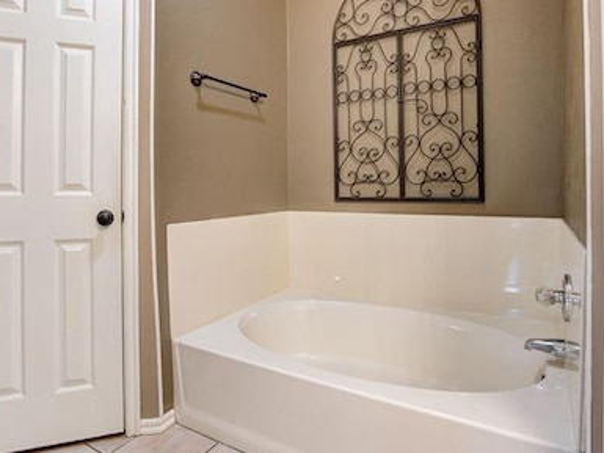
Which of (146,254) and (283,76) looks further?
(283,76)

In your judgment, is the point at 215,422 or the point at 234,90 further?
the point at 234,90

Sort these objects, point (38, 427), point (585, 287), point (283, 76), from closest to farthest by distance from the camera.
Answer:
1. point (585, 287)
2. point (38, 427)
3. point (283, 76)

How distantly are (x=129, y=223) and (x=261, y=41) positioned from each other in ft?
4.07

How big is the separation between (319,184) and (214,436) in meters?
1.33

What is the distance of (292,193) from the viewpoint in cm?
236

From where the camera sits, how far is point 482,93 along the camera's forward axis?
1810 mm

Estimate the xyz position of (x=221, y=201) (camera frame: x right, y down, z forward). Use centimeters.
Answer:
(-40, -13, 191)

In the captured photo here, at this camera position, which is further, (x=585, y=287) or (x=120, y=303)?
(x=120, y=303)

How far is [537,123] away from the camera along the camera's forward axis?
172 cm

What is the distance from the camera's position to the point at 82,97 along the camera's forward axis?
1.41 meters

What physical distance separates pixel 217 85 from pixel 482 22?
50.3 inches

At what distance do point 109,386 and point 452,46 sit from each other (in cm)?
211

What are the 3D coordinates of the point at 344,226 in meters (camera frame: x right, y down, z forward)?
(0.23, -0.01, 2.20)

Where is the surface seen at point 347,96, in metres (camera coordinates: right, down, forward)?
(0.25, -0.74, 2.14)

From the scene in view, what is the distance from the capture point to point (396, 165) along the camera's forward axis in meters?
2.05

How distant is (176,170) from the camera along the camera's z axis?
168cm

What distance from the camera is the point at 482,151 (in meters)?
1.84

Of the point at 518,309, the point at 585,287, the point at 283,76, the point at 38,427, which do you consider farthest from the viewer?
the point at 283,76

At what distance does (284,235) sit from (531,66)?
4.86 feet

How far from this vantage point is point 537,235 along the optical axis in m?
1.75

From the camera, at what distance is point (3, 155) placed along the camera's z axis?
1334 mm

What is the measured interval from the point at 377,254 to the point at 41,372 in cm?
154
